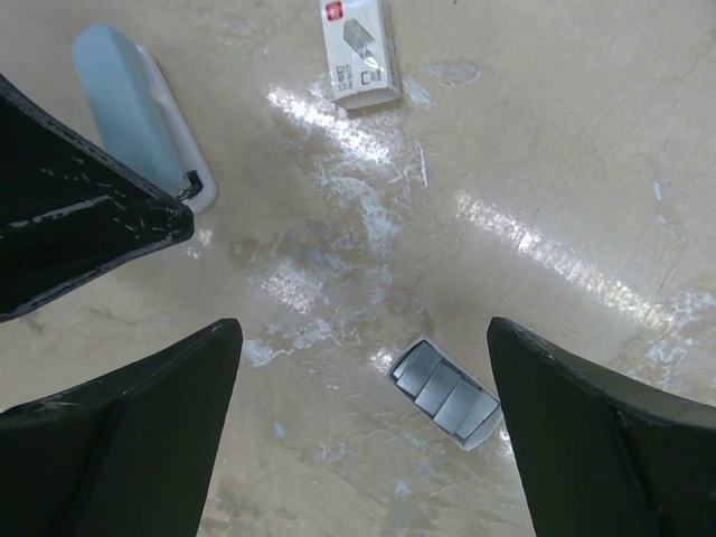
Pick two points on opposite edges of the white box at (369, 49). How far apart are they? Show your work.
True size ≈ 3.4 cm
Edge pixels: (328, 56), (393, 46)
Apparent size = √((393 - 328)² + (56 - 46)²) = 66 px
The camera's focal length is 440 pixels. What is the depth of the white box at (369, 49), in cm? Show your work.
Depth = focal length · true size / apparent size = 440 · 3.4 / 66 = 22.7 cm
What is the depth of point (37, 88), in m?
0.280
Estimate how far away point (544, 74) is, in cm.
22.0
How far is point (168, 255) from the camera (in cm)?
26.5
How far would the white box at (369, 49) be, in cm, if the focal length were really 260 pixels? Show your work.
Depth = focal length · true size / apparent size = 260 · 3.4 / 66 = 13.4 cm
